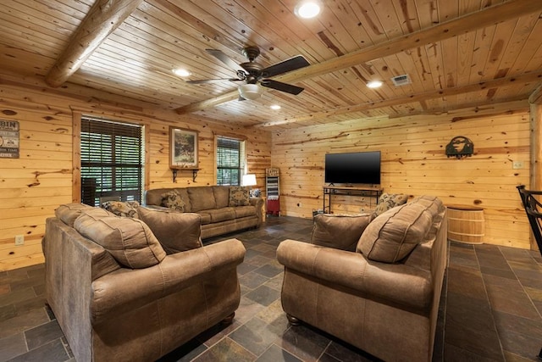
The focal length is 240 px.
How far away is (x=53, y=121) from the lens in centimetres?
334

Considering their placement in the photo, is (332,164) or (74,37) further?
(332,164)

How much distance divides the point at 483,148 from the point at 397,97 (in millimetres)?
1885

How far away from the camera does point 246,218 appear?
4809 millimetres

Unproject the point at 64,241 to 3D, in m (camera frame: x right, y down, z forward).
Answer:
(-1.36, 0.40, 1.58)

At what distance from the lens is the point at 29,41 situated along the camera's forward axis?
2.32 m

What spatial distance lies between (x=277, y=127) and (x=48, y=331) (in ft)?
18.2

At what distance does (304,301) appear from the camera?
1771 mm

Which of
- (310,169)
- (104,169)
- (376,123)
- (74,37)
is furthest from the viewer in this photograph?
(310,169)

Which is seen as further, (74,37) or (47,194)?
(47,194)

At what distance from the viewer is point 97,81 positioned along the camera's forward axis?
131 inches

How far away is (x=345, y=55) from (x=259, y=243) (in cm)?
296

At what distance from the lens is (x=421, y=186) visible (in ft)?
15.8

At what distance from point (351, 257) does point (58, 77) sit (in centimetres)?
385

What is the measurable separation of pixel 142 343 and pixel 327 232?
1.34 meters

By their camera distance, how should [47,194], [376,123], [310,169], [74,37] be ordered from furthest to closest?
1. [310,169]
2. [376,123]
3. [47,194]
4. [74,37]

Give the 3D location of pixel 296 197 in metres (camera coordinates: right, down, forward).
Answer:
(0.71, 0.44, 6.60)

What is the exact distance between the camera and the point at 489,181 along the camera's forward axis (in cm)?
416

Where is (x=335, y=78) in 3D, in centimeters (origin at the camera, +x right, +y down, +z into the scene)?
(86, -135, 317)

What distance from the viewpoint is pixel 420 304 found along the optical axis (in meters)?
1.27

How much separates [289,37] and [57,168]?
357 cm

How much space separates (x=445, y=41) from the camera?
2.29 metres
